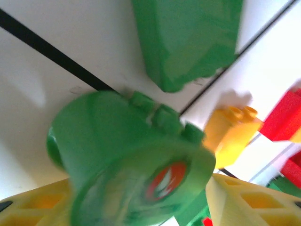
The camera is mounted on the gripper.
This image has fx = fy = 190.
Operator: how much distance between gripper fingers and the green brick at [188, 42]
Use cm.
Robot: 6.8 centimetres
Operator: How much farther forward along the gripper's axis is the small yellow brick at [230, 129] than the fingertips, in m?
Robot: 0.019 metres
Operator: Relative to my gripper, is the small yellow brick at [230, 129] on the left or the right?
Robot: right
